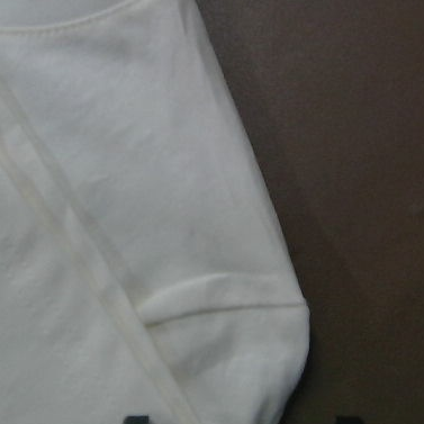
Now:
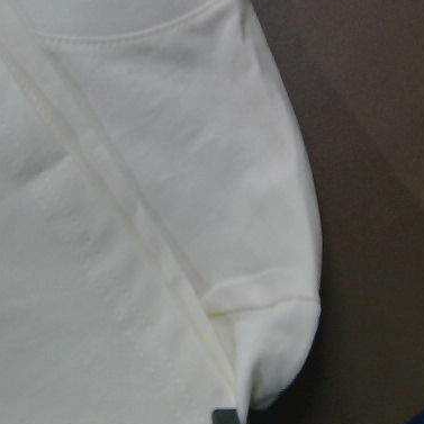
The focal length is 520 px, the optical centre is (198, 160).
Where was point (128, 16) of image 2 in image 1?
[58, 4]
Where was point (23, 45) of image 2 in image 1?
out of view
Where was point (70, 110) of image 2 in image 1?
out of view
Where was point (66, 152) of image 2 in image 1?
out of view
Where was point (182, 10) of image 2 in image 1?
out of view
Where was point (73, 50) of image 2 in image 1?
out of view
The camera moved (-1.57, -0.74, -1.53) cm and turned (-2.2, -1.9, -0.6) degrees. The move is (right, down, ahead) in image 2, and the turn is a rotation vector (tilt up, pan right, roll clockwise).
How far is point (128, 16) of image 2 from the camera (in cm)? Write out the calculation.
In image 1: (58, 4)
Lens distortion: small
With the camera's turn undone = (58, 4) rotated by (2.2, 1.9, 0.6) degrees = (76, -18)
Disparity in x = 76 - 128 = -52 px
Pixels from centre = 76 - 198 = -122 px
Depth = (focal length × move right - pixels from centre × move ahead) / disparity = (520 × (-1.57) - (-122) × (-1.53)) / (-52) = (-816.4 - 186.66) / (-52) = -1003.06 / (-52) = 19.3 cm
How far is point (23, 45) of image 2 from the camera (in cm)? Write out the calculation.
In image 1: out of view, so can't triangulate
Depth by eye ≈ 19.6 cm
